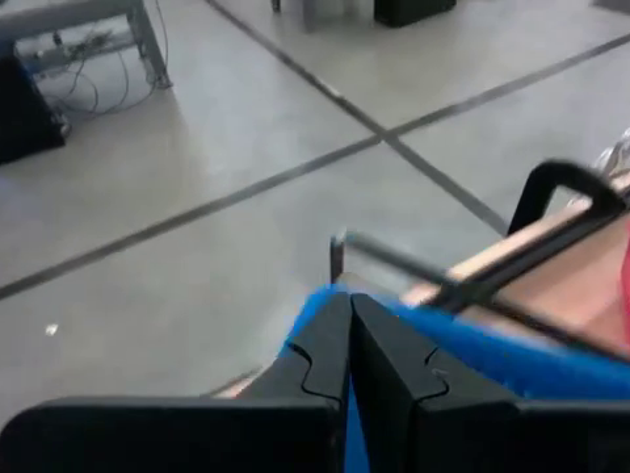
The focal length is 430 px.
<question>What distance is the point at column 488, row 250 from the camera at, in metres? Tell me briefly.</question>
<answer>Measured from the camera, the point at column 488, row 250 is 0.440 m away.</answer>
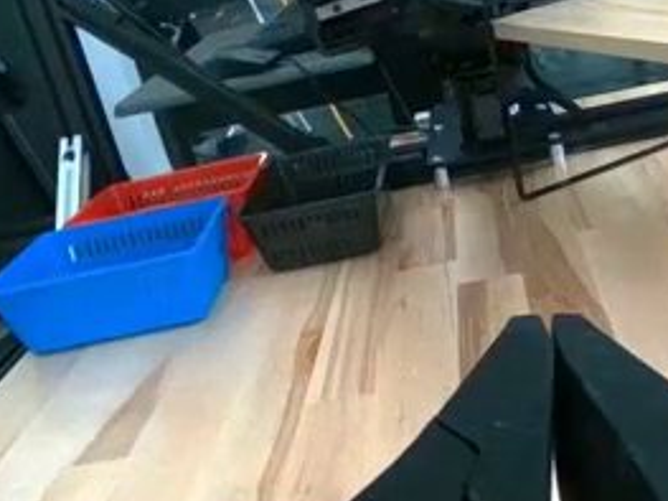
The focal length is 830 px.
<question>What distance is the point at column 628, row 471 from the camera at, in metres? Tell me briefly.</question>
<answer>Measured from the camera, the point at column 628, row 471 is 0.067 m away.</answer>
